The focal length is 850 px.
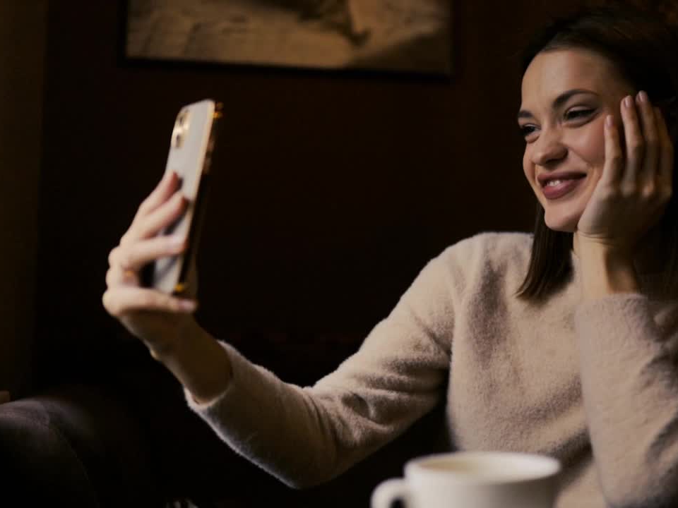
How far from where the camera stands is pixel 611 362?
0.99 m

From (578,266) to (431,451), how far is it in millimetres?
400

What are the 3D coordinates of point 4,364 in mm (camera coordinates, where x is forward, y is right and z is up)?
(1884, -724, -240)

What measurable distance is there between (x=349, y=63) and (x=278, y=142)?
0.93 ft

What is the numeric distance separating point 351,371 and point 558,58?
55cm

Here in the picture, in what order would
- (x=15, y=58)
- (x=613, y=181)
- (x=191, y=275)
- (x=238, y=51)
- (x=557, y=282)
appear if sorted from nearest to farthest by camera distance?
1. (x=191, y=275)
2. (x=613, y=181)
3. (x=557, y=282)
4. (x=15, y=58)
5. (x=238, y=51)

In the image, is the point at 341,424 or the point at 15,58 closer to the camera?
the point at 341,424

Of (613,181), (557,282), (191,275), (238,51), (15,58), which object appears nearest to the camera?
(191,275)

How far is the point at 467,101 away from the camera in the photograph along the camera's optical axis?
2356 millimetres

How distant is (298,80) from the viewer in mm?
2284

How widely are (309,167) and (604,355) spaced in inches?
55.4

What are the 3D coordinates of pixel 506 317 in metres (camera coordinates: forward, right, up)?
(1.33, 0.26, -0.10)

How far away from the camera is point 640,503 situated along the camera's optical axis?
3.17 ft

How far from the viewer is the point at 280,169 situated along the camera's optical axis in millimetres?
2288

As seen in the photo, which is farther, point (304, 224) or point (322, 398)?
point (304, 224)

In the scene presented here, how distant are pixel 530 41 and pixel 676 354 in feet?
1.74

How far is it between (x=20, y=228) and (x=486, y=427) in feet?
4.07

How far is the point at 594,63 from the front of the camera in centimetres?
121

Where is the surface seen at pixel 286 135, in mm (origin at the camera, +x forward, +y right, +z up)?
(2290, -140, 316)

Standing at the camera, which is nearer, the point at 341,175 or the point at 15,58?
the point at 15,58

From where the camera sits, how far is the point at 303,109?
229 centimetres

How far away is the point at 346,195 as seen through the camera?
2.31 meters

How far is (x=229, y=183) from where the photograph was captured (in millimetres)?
2271
